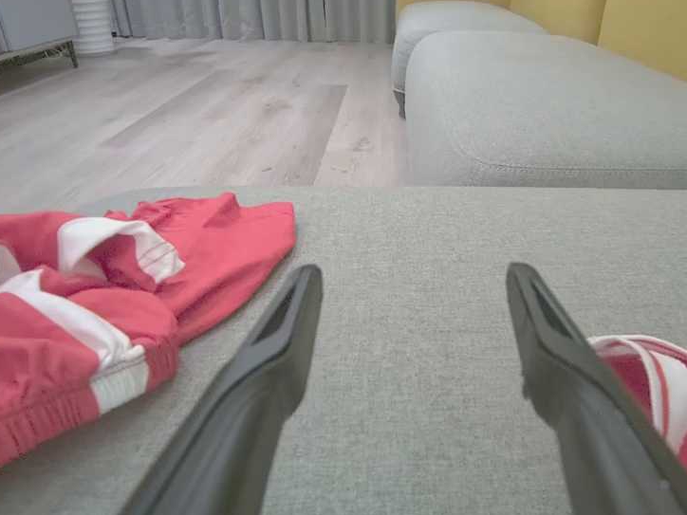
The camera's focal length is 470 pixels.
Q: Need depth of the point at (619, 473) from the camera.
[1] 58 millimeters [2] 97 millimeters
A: [1]
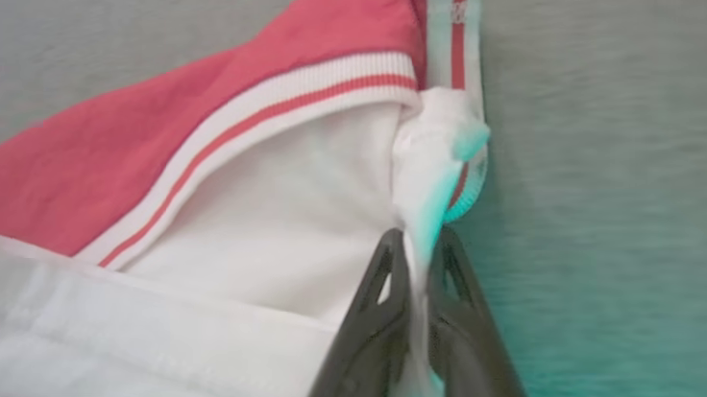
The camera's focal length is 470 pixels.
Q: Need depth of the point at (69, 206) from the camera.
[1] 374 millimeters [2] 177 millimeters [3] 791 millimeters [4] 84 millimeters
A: [2]
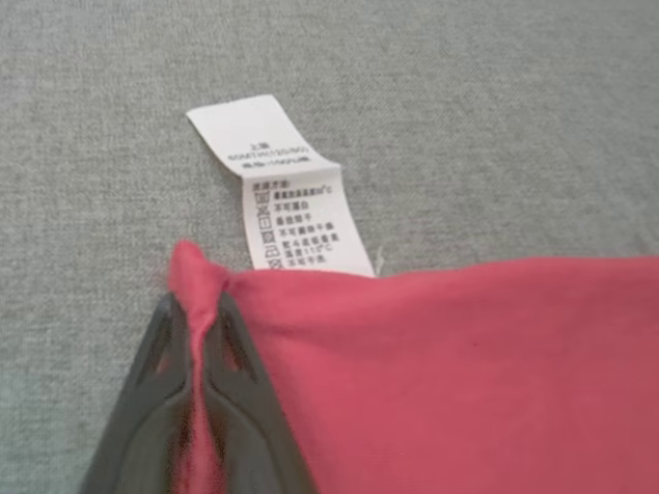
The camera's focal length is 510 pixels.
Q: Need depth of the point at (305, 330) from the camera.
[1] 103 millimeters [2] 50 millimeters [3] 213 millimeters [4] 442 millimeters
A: [1]
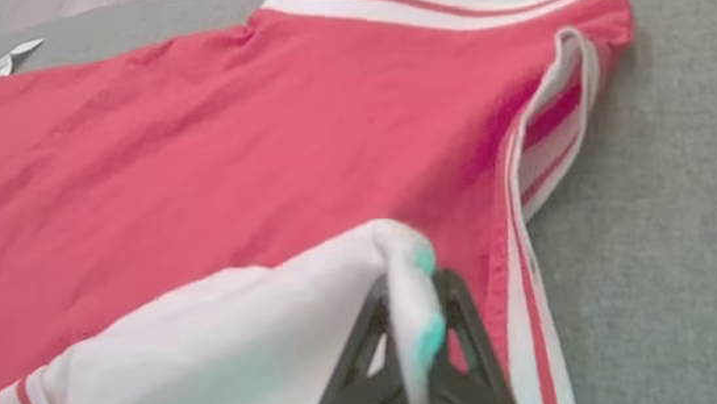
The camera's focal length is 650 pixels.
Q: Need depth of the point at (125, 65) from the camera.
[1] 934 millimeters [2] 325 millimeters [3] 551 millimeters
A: [2]
